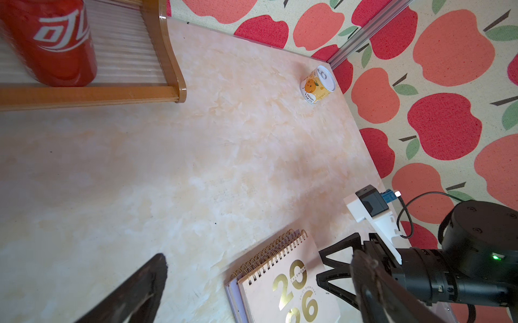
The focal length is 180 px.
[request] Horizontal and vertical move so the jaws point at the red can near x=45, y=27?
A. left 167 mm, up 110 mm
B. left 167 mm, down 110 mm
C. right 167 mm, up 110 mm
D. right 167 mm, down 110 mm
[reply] A
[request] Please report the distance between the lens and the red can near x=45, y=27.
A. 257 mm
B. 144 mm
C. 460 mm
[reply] B
